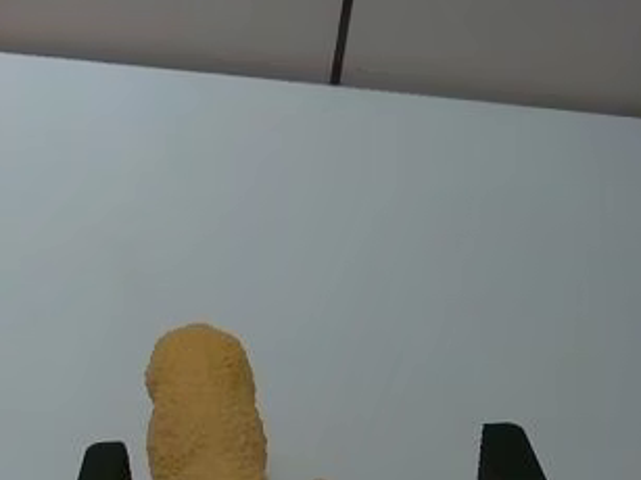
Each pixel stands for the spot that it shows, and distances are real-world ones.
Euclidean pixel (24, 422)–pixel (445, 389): 13.0 cm
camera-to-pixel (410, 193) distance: 33.2 cm
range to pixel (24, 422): 23.3 cm
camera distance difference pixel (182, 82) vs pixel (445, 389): 10.4 cm
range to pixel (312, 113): 36.0 cm
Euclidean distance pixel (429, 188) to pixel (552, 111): 8.6 cm
